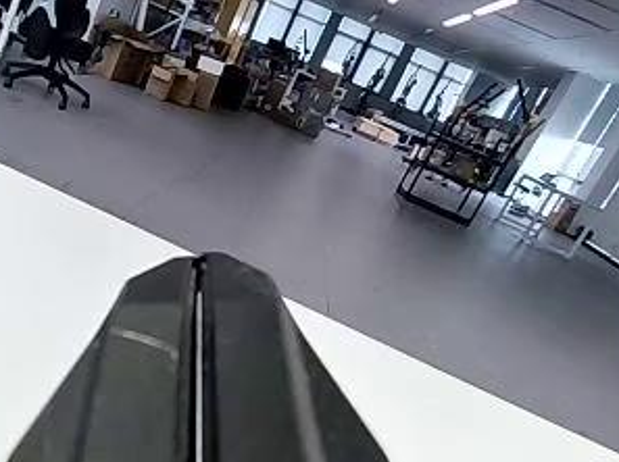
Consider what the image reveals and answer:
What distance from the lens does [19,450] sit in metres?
0.060

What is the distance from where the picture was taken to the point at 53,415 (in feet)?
0.201

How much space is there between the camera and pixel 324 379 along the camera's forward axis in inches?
2.71

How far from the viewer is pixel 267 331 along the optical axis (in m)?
0.072

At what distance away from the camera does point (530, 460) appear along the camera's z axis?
412 mm
